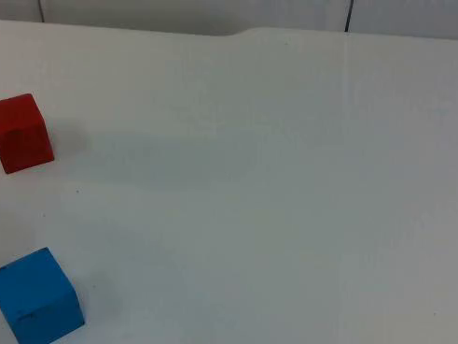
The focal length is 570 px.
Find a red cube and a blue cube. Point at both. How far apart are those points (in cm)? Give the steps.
Red cube: at (17, 132), depth ≈ 52.3 cm
Blue cube: at (34, 298), depth ≈ 40.2 cm
Offset across the image ≈ 14.9 cm
Depth offset = 52.3 - 40.2 = 12.1 cm
Distance = √(offset across the image² + depth offset²) = √(14.9² + 12.1²) = 19.2 cm
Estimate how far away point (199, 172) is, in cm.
55.6
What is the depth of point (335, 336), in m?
0.438
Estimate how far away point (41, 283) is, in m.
0.410
